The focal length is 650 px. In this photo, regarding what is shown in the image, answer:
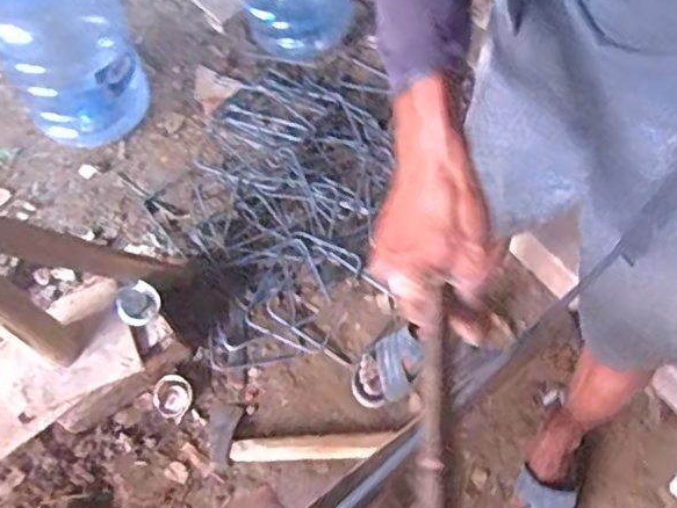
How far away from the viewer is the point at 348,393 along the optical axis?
1310 mm

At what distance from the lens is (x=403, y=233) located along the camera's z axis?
0.413 metres

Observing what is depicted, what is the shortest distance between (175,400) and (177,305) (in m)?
0.202

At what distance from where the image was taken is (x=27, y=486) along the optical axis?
123.0 cm

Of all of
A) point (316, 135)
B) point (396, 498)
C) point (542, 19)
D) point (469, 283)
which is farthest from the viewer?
point (316, 135)

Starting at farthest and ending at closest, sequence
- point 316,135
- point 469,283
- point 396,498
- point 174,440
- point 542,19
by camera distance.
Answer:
point 316,135 > point 174,440 > point 542,19 > point 396,498 > point 469,283

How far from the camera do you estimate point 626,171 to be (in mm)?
570

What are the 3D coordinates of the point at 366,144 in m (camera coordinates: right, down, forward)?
(0.070, -0.265, 1.566)

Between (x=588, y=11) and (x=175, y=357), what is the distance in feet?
3.595

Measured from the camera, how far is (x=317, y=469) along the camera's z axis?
3.965 ft

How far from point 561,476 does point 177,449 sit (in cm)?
72.2

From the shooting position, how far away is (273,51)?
1.793 meters

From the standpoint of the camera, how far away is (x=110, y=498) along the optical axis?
1.203 metres

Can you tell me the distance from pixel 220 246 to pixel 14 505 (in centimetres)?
62.5

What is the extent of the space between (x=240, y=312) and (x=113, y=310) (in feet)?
0.884

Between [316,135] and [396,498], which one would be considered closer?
[396,498]

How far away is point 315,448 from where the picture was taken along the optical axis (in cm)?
122.6

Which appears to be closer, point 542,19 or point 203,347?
point 542,19

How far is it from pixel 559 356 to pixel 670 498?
0.351 m

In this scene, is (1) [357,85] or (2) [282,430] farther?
(1) [357,85]

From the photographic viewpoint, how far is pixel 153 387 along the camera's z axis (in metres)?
1.314

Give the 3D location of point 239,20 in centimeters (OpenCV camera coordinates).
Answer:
(-27.9, -66.8, 186.3)

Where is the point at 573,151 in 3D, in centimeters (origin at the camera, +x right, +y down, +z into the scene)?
(25.2, -11.0, 68.4)
